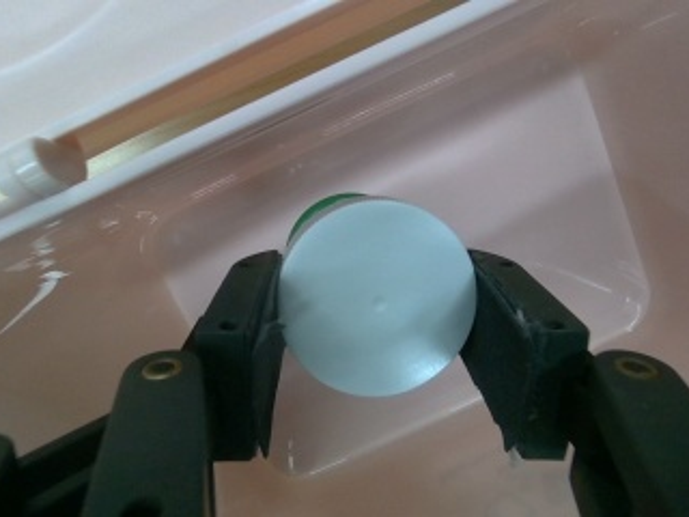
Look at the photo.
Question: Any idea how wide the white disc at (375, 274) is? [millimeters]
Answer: 39

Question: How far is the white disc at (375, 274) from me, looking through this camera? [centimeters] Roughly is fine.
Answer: 9

